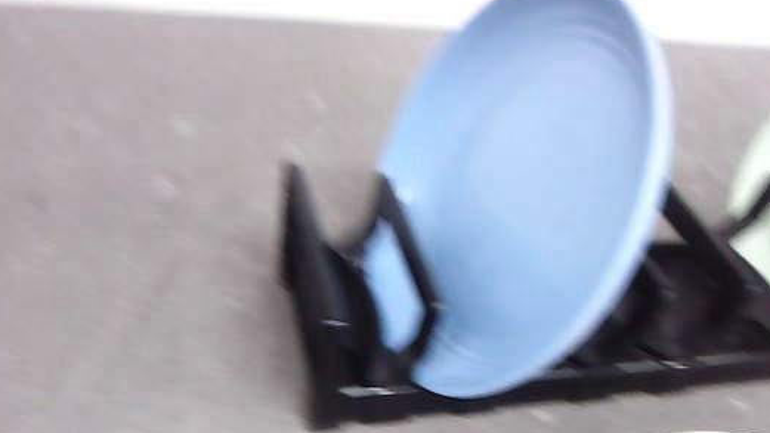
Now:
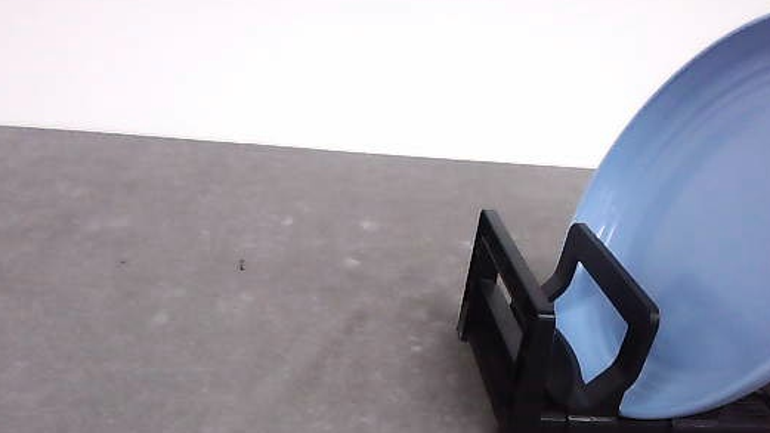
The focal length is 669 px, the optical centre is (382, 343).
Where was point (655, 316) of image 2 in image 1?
[440, 305]
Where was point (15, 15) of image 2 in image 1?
out of view
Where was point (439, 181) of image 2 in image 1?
[267, 52]
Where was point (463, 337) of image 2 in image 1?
[285, 285]
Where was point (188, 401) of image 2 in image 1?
out of view
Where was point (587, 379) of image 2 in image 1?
[389, 342]
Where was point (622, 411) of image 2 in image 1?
[417, 382]
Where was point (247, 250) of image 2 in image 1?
[43, 177]
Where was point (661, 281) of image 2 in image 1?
[463, 236]
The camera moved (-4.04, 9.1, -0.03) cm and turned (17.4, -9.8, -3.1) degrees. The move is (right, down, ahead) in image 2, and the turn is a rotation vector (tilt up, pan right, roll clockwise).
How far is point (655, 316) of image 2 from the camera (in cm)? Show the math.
Match in image 1: (440, 305)
Lens distortion: small
Without the rotation = (440, 305) rotated by (-17.4, 9.8, 3.1) degrees = (559, 521)
Parallax in y = 521 - 316 = 205 px
Pixels from centre = 521 - 343 = 178 px
Depth = (focal length · move down - pixels from centre · move ahead) / parallax = (669 · 9.1 - 178 · (-0.03)) / 205 = (6087.9 - (-5.34)) / 205 = 6093.24 / 205 = 29.7 cm
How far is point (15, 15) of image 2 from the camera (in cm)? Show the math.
Match in image 1: out of view, so can't triangulate
Estimated depth ≈ 62.4 cm
